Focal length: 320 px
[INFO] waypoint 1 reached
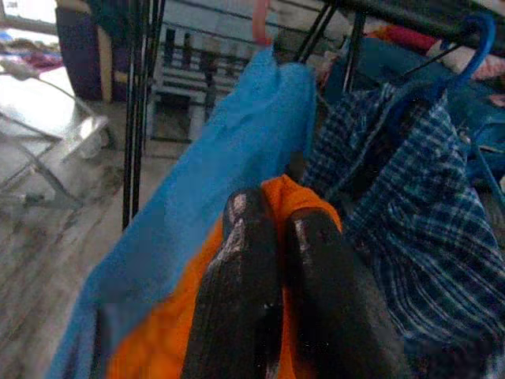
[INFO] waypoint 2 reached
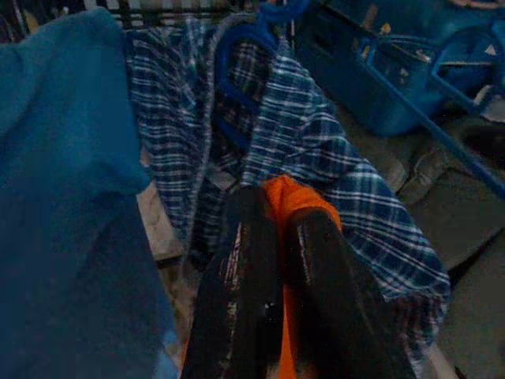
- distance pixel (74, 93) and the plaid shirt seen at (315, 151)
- around 0.176 m
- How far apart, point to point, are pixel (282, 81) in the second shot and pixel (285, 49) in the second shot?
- around 0.020 m
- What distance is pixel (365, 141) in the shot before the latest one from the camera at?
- around 0.391 m
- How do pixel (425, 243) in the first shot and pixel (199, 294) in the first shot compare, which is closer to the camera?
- pixel (199, 294) in the first shot
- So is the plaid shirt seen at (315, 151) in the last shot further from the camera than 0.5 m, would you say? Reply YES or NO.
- NO
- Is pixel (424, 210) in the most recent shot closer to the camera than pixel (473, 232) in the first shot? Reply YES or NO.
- NO
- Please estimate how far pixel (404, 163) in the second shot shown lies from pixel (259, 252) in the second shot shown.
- around 0.715 m
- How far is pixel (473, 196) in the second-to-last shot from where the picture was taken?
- around 0.290 m
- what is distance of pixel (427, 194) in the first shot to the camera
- around 0.316 m
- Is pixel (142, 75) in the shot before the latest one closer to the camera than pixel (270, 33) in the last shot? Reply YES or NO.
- NO
